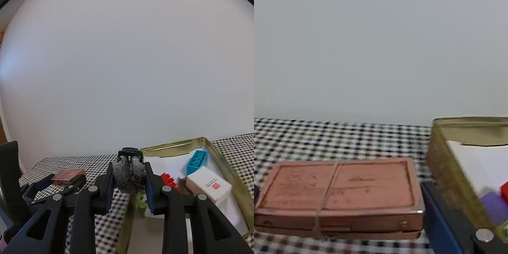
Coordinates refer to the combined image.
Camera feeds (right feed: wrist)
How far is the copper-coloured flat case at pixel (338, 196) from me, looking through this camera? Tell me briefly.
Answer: 98 millimeters.
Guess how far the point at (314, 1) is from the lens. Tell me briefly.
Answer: Around 297 millimeters.
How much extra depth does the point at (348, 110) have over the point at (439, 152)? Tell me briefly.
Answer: By about 117 millimeters.
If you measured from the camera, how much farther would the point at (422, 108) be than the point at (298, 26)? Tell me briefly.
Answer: Roughly 64 millimeters.
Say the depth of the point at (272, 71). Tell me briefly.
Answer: Roughly 342 millimeters from the viewpoint.
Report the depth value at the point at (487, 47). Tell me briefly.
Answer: I'd say 333 millimeters.
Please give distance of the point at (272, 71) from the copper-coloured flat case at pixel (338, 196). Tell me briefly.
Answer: Close to 304 millimeters.
